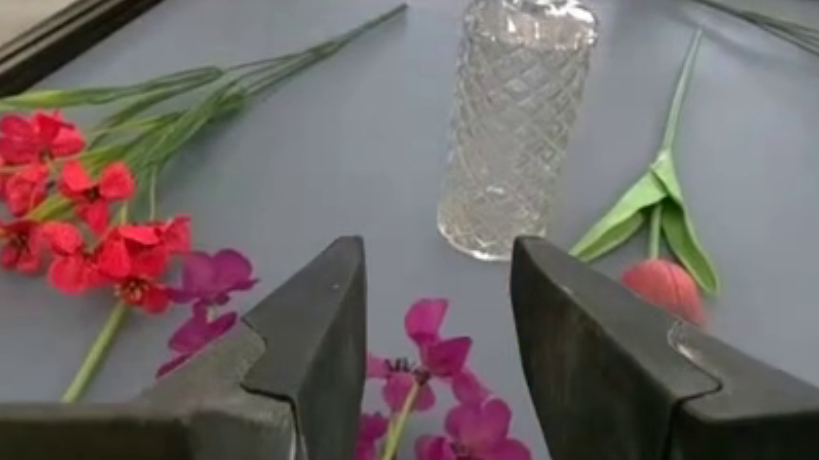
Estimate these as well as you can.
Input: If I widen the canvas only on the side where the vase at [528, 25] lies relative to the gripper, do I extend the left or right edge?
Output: right
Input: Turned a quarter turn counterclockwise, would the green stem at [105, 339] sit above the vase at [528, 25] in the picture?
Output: no
